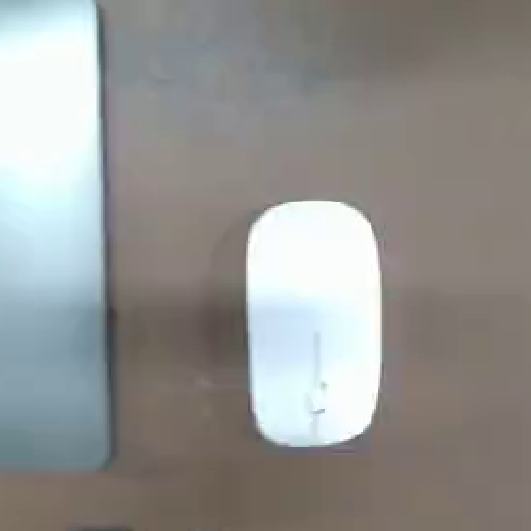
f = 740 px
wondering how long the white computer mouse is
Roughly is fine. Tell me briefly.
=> It's 112 mm long.
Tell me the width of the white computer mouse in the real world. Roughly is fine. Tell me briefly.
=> That'd be about 59 mm.
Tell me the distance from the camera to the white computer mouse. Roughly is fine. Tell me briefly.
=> Estimated at 328 mm.
